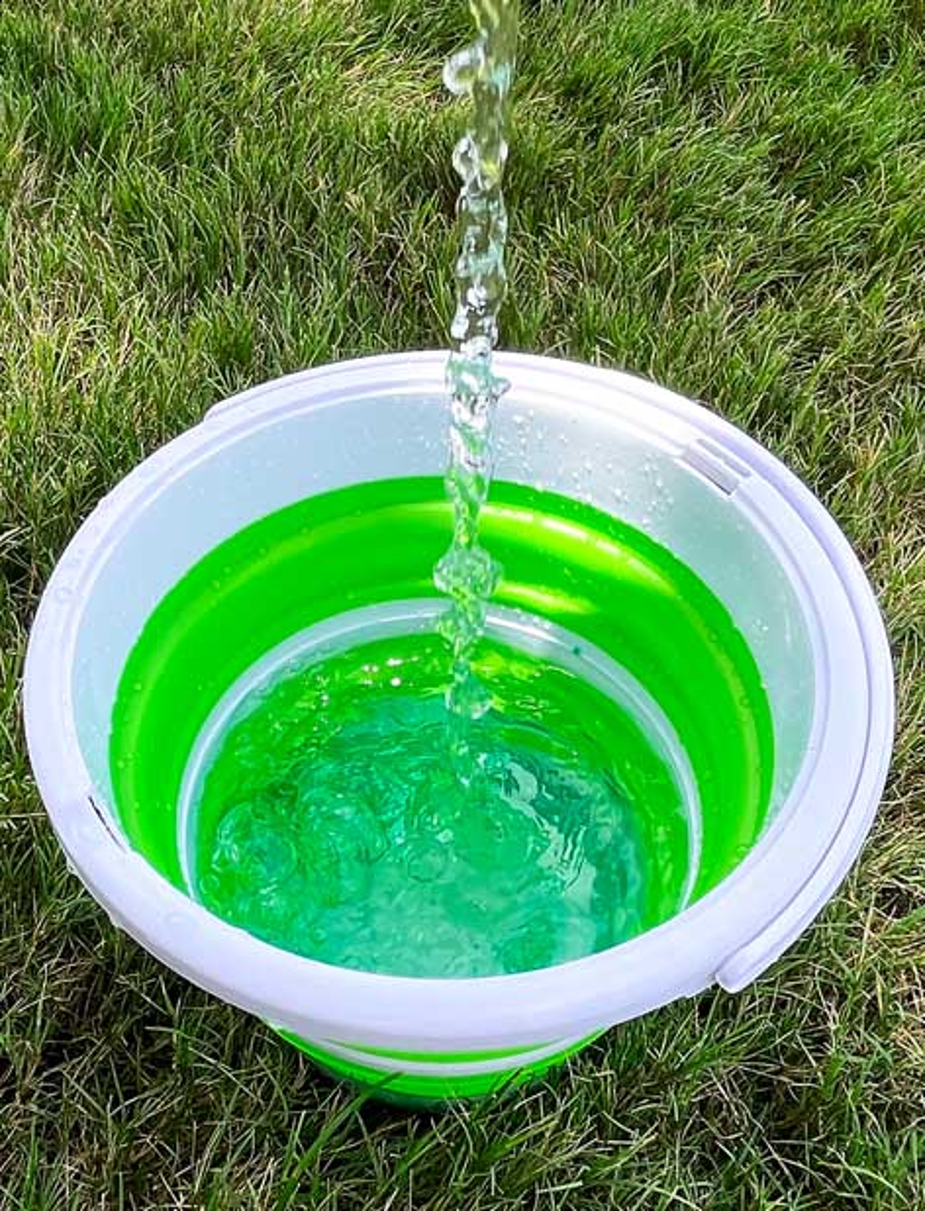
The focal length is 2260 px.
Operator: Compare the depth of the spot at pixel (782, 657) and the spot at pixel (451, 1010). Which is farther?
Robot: spot at pixel (782, 657)
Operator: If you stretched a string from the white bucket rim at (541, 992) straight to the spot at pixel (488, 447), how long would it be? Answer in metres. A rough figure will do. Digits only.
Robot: 0.28
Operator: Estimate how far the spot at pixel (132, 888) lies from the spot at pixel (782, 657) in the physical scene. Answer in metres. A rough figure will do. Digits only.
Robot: 0.26
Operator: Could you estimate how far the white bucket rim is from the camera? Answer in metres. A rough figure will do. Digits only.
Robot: 0.73
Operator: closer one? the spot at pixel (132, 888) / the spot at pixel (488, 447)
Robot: spot at pixel (132, 888)
